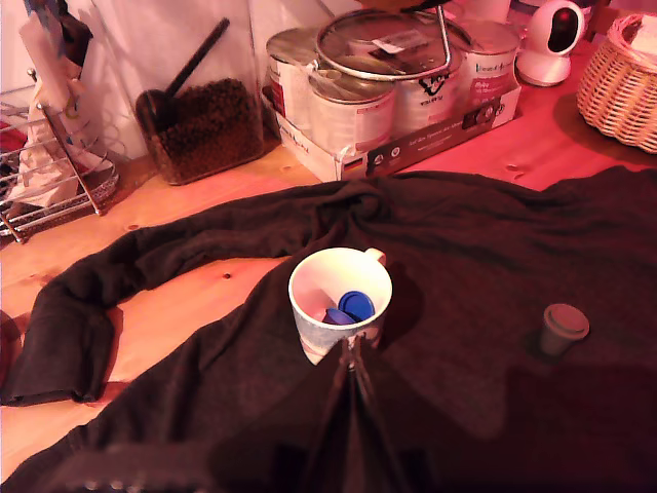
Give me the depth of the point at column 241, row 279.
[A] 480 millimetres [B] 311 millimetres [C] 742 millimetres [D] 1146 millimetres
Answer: [A]
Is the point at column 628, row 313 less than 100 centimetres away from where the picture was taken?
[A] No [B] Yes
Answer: [B]
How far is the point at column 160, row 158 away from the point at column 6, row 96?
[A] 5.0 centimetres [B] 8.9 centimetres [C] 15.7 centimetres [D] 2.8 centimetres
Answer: [C]
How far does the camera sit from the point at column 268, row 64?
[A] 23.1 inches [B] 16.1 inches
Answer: [A]
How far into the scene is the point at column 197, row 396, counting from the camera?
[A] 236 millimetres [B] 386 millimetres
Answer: [B]
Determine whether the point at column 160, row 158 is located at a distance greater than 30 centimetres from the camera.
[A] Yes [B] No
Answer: [A]
